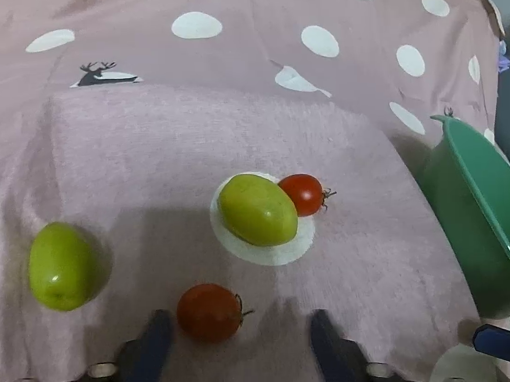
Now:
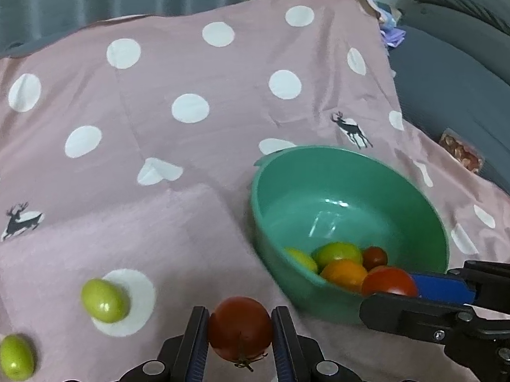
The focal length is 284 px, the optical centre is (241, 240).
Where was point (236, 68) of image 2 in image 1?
[370, 25]
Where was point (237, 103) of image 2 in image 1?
[366, 58]
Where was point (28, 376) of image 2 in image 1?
[76, 305]
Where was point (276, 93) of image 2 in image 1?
[401, 65]
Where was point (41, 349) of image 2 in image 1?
[109, 261]
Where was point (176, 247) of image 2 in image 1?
[336, 170]
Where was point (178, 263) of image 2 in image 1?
[341, 190]
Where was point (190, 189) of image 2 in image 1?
[352, 114]
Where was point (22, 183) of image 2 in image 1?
[108, 46]
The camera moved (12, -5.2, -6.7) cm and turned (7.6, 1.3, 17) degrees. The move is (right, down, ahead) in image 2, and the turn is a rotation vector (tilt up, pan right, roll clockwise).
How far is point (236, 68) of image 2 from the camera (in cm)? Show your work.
In image 1: (370, 25)
Lens distortion: too large to triangulate
Estimated depth ~ 49.6 cm
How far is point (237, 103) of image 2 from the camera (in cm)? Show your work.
In image 1: (366, 58)
Lens distortion: too large to triangulate
Estimated depth ~ 49.5 cm
